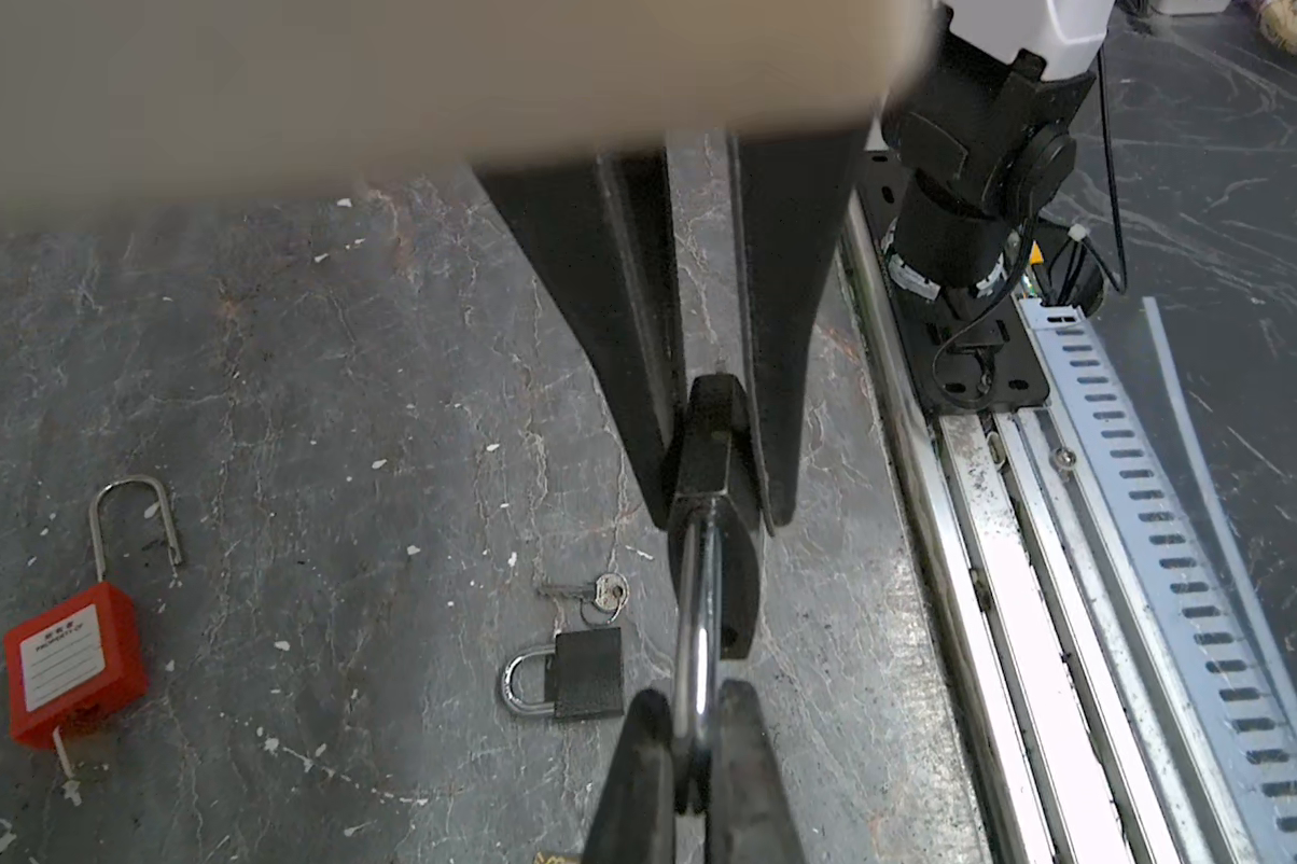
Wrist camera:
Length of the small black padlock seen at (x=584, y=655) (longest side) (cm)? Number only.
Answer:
5.4
